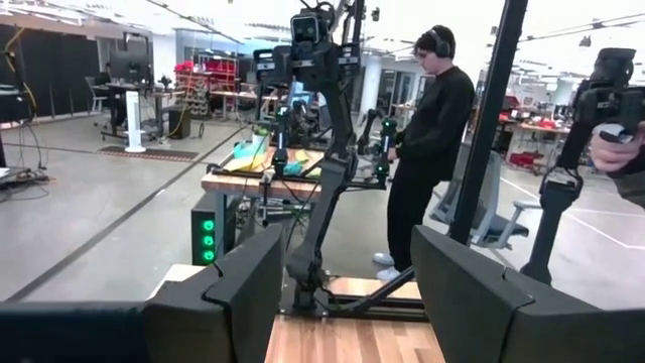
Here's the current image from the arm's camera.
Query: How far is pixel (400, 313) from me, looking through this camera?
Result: Depth: 0.87 m.
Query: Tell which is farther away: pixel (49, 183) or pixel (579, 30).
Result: Pixel (579, 30).
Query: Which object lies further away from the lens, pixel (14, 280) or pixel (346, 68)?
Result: Pixel (14, 280) lies farther out.
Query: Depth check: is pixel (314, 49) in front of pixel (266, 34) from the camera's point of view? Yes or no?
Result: yes
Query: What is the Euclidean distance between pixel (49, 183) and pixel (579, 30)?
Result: It's about 6.98 m.
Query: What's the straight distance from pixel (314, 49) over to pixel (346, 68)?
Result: It's about 0.06 m.
